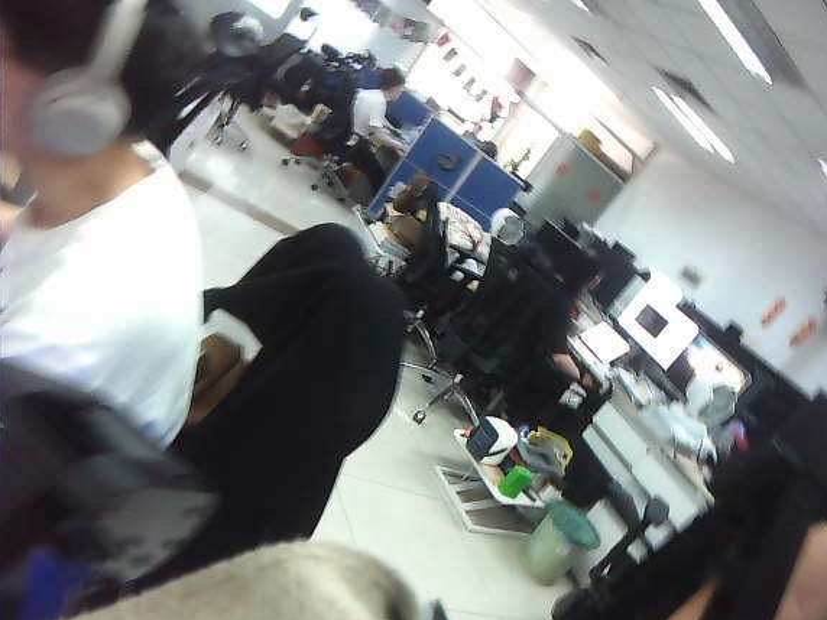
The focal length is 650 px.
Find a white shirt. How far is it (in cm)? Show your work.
Position in the image: (369, 109)
Endpoints: (370, 90), (370, 135)
Apparent size = 135 - 90 = 45 px
Physical size ~ 39.7 cm
Depth = focal length * physical size / apparent size = 650 * 39.7 / 45 = 573.4 cm
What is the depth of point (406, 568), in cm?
241.1
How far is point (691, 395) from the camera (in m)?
3.570
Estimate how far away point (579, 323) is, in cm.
421.0
